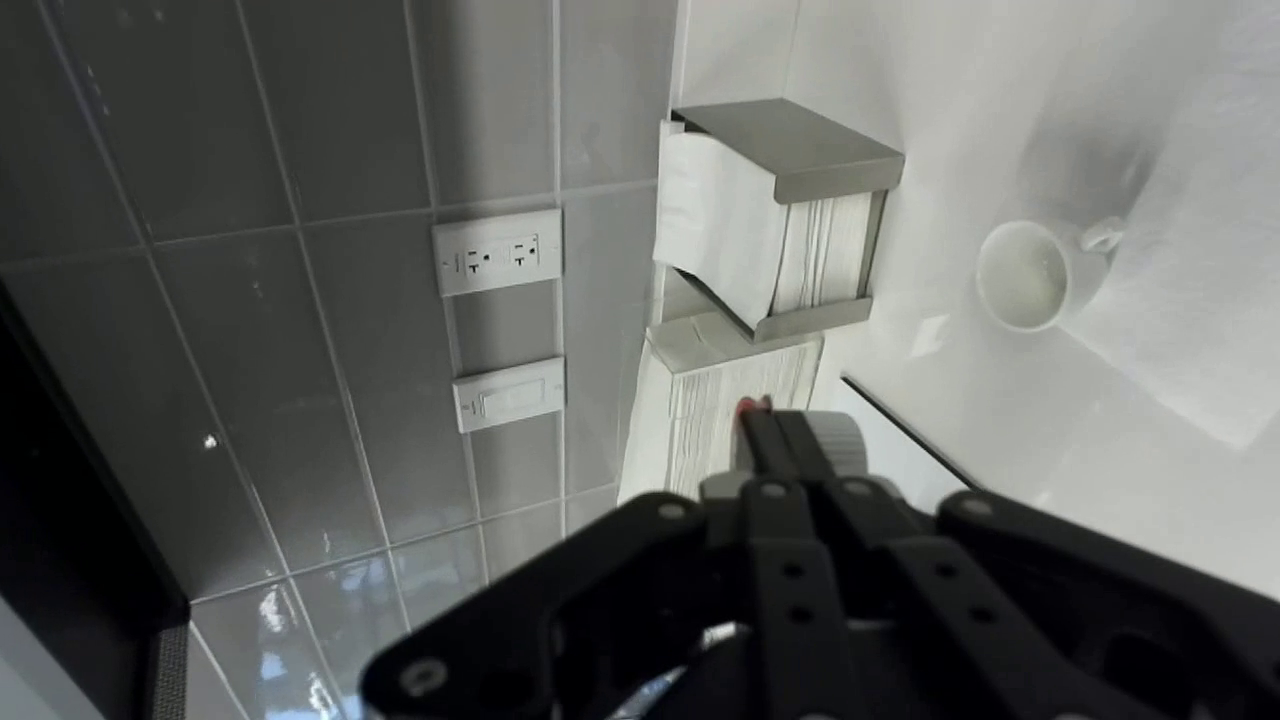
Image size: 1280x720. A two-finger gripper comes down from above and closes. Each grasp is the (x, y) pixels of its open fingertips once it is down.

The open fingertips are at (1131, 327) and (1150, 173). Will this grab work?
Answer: No

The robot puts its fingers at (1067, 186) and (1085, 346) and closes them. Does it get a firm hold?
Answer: Yes

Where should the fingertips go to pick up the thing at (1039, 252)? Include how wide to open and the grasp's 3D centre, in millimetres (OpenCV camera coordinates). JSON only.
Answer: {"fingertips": [[1058, 194], [1088, 338]], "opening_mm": 82, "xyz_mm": [238, -54, 407]}

